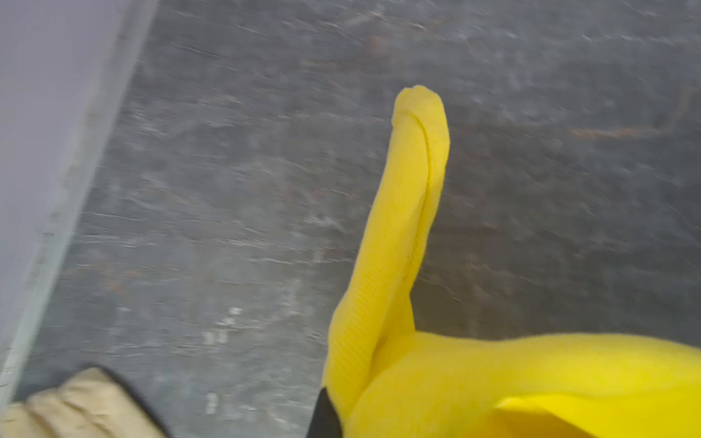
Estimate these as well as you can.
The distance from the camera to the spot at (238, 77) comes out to 31.8 centimetres.
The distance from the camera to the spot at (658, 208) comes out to 28.1 centimetres.
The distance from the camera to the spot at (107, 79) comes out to 38.5 centimetres.
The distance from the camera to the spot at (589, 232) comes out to 28.1 centimetres.
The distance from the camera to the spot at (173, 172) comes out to 30.8 centimetres.
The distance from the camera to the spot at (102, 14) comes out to 36.0 centimetres.
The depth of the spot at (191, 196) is 30.3 centimetres.
